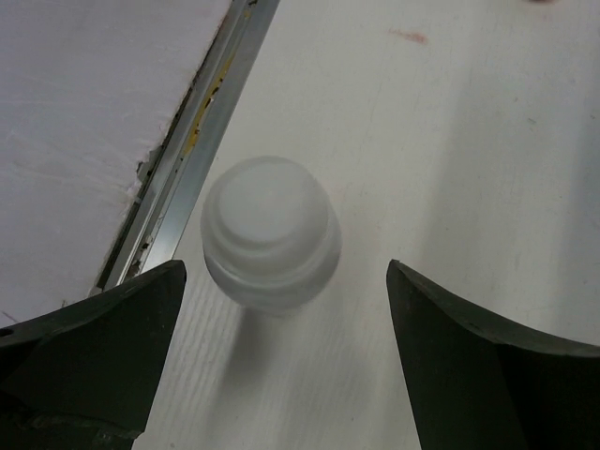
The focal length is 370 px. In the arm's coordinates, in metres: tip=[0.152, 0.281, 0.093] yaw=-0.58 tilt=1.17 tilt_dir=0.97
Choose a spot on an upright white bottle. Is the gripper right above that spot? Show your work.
Upright white bottle: at (272, 234)
Where the gripper would land: (283, 292)
Gap right in the image ≈ -0.008 m
Gap up in the image ≈ 0.036 m
Image right, in the arm's axes = (cos(yaw), sin(yaw)) = (cos(-0.58), sin(-0.58)) = (0.836, -0.548)
Image up, in the arm's axes = (-sin(yaw), cos(yaw)) = (0.548, 0.836)
Move = gap right × image right + gap up × image up = -0.008 × (0.836, -0.548) + 0.036 × (0.548, 0.836) = (0.013, 0.034) m
Goal = tip + move = (0.152, 0.281) + (0.013, 0.034) = (0.165, 0.315) m
Distance to move = √(0.013² + 0.034²) = 0.036 m
Lined up (within 0.02 m)? 0.036 ≥ 0.02, so no
